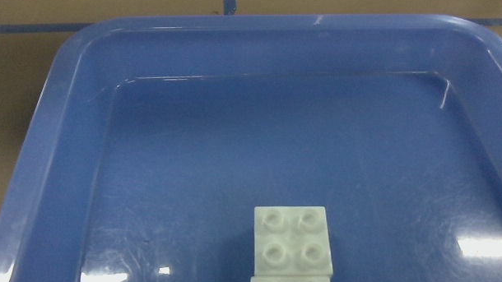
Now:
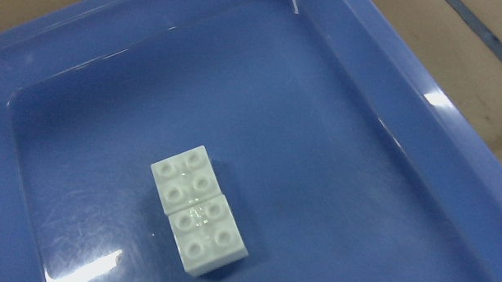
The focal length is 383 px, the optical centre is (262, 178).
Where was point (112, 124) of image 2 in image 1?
[218, 146]
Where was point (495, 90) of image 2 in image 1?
out of view
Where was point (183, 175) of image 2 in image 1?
[290, 234]
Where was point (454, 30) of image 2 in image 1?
out of view
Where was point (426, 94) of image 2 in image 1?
out of view
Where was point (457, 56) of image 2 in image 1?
out of view
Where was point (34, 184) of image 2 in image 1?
[110, 179]
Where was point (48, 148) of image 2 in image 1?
[140, 146]
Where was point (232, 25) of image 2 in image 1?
[378, 92]
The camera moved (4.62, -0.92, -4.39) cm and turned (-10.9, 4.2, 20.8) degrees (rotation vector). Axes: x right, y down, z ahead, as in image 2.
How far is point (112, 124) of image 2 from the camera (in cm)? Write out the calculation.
Match in image 1: (218, 146)
Lens distortion: small
With the camera's turn undone = (218, 146) rotated by (10.9, -4.2, -20.8) degrees = (166, 95)
Shift in x = 166 − 112 = 54 px
Pixels from centre = 166 − 262 = -96 px
Depth = (focal length × move right − pixels from centre × move ahead) ÷ shift = (383 × 4.62 − (-96) × (-4.39)) ÷ 54 = (1769.46 − 421.44) ÷ 54 = 1348.02 ÷ 54 = 25.0 cm
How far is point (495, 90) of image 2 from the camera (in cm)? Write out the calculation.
Match in image 1: out of view, so can't triangulate
Estimated depth ≈ 24.2 cm
